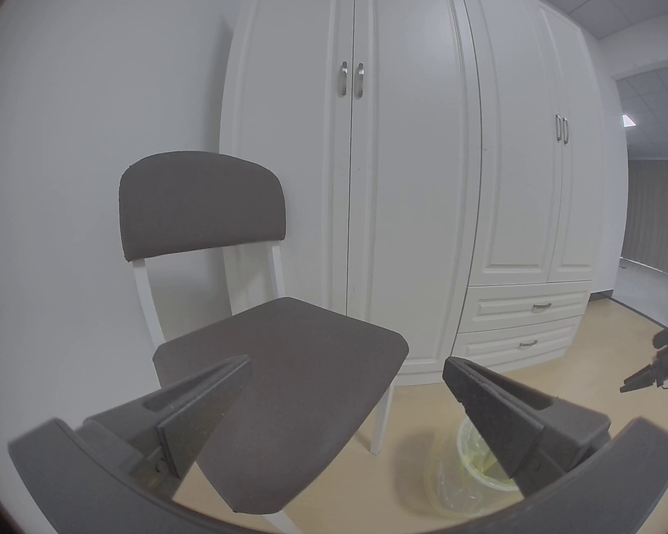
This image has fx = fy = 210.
Give me the range from the camera to the spot at pixel (503, 181). Report lengths in m.
0.518

Give me the range from the camera to the spot at pixel (252, 226). Report lengths in m.
0.486

Give me the range from the camera to the spot at pixel (352, 116). Report lengths in m.
0.504

Give me the range from the camera to the spot at pixel (424, 346). Report lengths in m.
0.704

Give me the range from the camera to the spot at pixel (493, 180). Report lengths in m.
0.522

Give me the range from the camera to the spot at pixel (389, 187). Report lengths in m.
0.556

Is the separation between the spot at pixel (274, 335) and the camera under 0.2m? Reply YES or NO.
NO.

